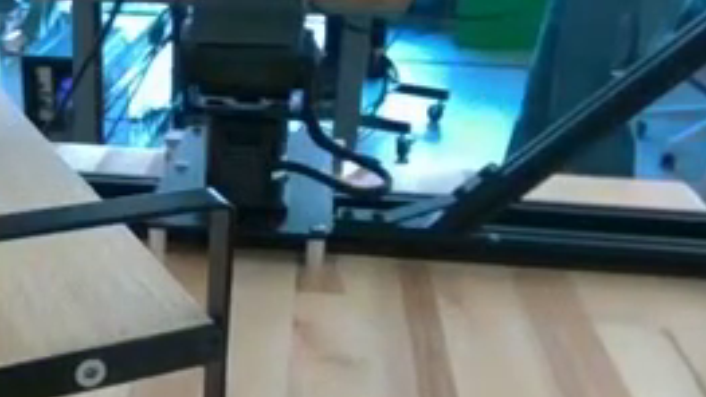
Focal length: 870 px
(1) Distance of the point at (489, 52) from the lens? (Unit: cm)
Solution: 381.1
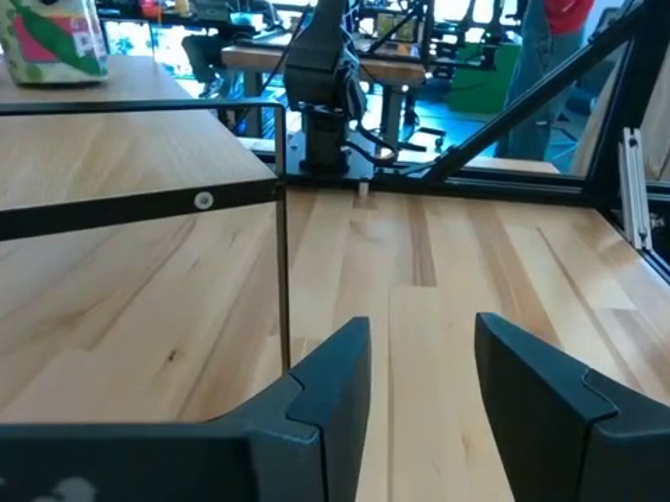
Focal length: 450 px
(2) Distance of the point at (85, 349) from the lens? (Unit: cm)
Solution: 32.2
